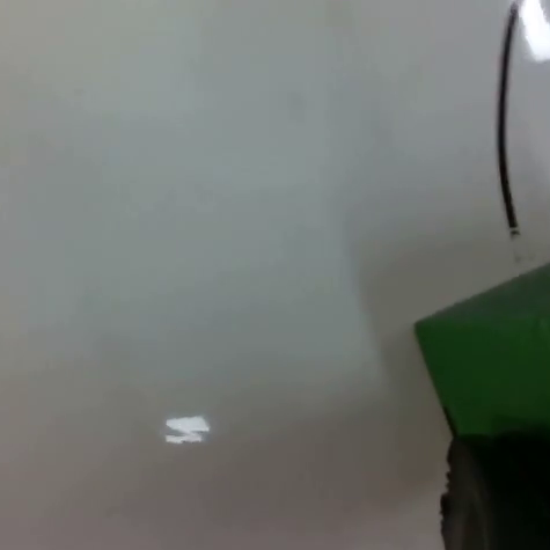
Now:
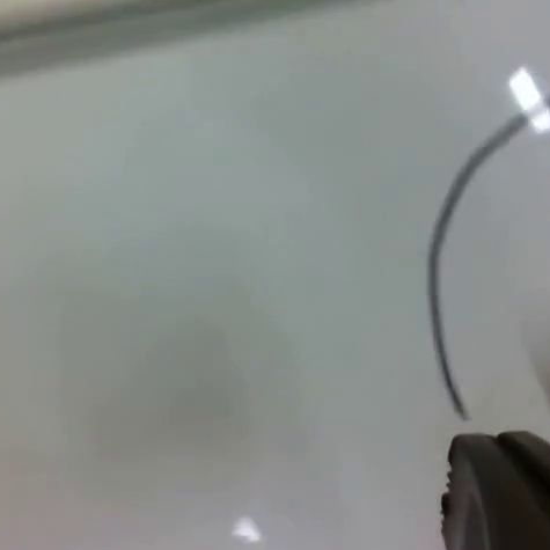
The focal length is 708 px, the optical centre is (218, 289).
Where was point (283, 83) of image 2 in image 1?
out of view
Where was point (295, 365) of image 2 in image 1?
[292, 126]
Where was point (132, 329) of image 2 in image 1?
[59, 29]
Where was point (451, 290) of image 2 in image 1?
[511, 60]
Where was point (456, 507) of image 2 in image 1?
on the gripper
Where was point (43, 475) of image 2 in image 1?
out of view
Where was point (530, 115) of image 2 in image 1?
out of view
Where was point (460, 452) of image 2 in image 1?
on the gripper
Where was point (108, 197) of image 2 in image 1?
out of view
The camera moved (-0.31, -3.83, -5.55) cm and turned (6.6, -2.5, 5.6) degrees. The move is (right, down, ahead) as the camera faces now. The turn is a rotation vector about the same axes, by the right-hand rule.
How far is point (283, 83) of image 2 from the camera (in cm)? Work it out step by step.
Match in image 1: out of view, so can't triangulate
Depth by eye ≈ 20.9 cm
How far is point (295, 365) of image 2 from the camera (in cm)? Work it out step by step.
Match in image 1: (292, 126)
Lens distortion: small
Corrected for the turn = (292, 126) rotated by (-6.6, 2.5, -5.6) degrees = (309, 202)
Disparity in y = 202 − 365 = -163 px
Pixels from centre = 202 − 289 = -87 px
Depth = (focal length × move down − pixels from centre × move ahead) ÷ disparity = (708 × (-3.83) − (-87) × (-5.55)) ÷ (-163) = (-2711.64 − 482.85) ÷ (-163) = -3194.49 ÷ (-163) = 19.6 cm
